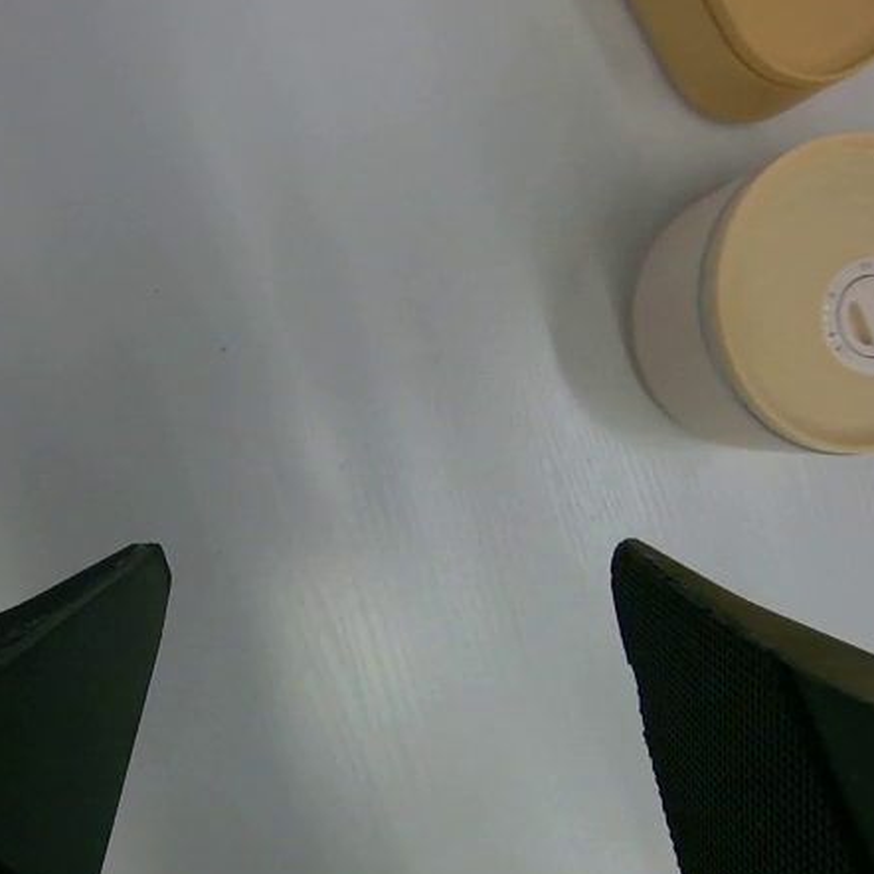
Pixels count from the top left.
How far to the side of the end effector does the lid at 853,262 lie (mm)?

169 to the right

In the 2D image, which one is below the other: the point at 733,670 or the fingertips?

the point at 733,670

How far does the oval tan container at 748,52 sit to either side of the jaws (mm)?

135 to the right

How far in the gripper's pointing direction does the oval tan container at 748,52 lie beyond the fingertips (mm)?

221

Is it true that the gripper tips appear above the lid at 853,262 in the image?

no

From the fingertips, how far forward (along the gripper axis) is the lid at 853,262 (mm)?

153

